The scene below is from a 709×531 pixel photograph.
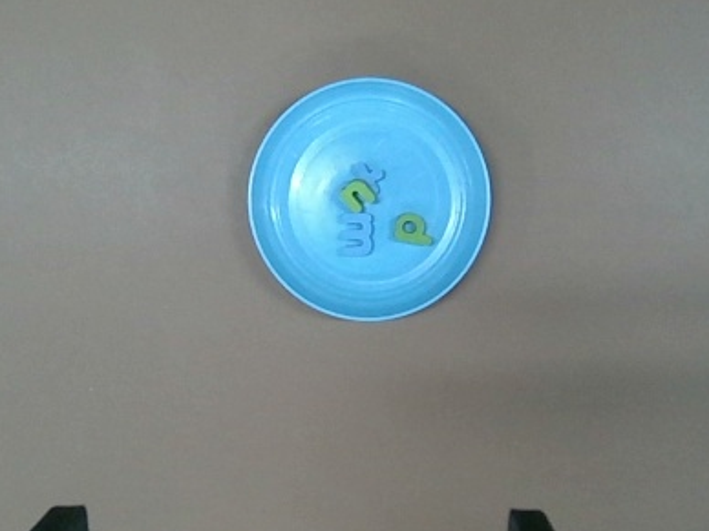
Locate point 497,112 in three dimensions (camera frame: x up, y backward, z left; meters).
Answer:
(0.129, -0.601, -0.120)

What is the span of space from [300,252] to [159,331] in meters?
0.142

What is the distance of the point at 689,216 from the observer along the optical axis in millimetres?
606

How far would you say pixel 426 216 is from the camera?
602 mm

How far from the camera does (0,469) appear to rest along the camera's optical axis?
626 millimetres

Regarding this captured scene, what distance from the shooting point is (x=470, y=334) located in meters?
0.614

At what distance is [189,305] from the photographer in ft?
2.014

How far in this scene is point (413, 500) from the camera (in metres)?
0.626

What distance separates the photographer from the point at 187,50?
598mm

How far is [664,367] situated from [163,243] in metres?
0.447

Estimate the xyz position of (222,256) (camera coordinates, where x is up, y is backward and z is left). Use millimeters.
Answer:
(8, -611, 115)

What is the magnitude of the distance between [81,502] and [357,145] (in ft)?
1.322

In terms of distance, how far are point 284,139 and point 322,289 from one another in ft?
0.422

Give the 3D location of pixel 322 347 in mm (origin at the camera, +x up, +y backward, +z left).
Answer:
(-72, -616, 28)

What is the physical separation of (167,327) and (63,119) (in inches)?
7.85

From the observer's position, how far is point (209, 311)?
614mm

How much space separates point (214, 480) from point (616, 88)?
0.485 m

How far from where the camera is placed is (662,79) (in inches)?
23.54
